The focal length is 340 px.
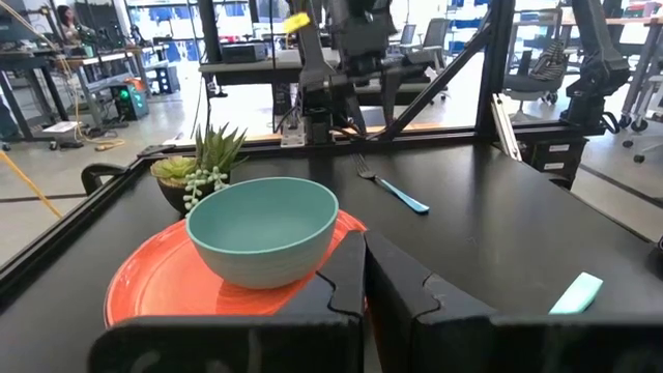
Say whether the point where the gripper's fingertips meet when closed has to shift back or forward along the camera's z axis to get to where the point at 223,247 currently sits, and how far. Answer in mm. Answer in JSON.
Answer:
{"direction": "forward", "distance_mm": 238}

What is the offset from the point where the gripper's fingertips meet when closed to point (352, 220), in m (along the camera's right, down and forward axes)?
(0.013, 0.018, 0.302)

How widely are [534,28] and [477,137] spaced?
350.4 cm

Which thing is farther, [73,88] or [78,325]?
[73,88]

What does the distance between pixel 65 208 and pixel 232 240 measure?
8.701 ft

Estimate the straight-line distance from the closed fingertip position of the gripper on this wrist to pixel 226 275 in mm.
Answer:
220

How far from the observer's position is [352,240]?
0.315 feet

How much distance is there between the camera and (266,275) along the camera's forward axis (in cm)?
29.0

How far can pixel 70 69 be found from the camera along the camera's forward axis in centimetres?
352.5

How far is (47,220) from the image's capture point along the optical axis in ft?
7.271

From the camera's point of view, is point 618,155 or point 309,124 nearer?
point 309,124

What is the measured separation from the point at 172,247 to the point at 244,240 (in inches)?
3.47

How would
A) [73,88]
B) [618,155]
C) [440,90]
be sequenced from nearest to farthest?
[440,90]
[618,155]
[73,88]

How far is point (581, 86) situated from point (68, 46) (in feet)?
15.202

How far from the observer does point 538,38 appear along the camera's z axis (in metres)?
3.316

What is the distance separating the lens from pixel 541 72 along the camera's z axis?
10.013ft

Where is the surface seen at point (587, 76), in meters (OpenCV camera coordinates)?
(0.532, -0.238, 0.696)

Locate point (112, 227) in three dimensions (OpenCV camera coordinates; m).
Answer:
(-0.314, 0.054, 0.471)

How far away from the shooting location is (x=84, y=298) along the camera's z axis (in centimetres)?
34.8

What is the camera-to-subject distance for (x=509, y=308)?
310mm

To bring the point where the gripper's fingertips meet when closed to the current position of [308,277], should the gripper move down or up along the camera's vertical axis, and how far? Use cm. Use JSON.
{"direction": "down", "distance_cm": 6.7}

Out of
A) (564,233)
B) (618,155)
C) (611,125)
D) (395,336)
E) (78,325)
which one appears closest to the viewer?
(395,336)

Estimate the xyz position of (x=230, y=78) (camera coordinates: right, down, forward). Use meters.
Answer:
(-0.331, -0.356, 1.069)

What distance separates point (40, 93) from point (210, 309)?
471.1 cm

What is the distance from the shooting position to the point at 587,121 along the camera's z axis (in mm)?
738

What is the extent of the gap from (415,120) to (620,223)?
468 millimetres
